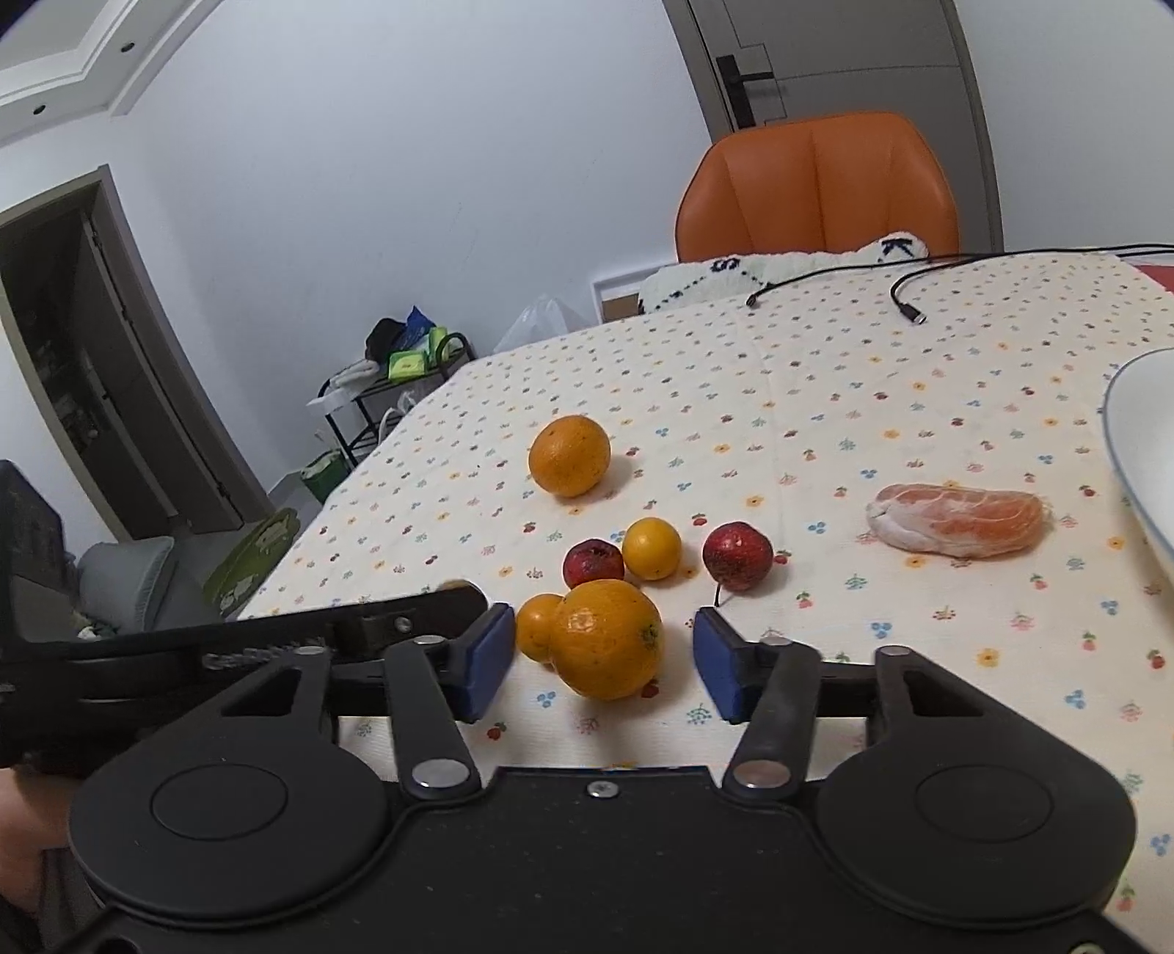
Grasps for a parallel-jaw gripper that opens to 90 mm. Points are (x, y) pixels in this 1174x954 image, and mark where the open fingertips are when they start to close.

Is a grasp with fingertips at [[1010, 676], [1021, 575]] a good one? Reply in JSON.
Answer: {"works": false, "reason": "misses"}

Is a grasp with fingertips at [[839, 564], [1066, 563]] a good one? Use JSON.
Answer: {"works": false, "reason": "slips"}

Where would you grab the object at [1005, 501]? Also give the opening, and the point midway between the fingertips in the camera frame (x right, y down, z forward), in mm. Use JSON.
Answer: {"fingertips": [[949, 479], [961, 602]], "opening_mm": 68, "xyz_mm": [132, 19, 175]}

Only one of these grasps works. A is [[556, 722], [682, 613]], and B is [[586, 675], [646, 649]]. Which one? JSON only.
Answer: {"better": "A", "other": "too_narrow"}

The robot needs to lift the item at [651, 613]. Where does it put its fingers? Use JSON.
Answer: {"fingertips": [[536, 701], [695, 622]]}

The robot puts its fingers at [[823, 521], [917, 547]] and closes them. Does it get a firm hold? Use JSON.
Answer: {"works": false, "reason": "misses"}

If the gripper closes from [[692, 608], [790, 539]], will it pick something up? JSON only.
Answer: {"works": true}

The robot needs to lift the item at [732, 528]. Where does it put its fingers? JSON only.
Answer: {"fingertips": [[698, 557], [787, 588]]}

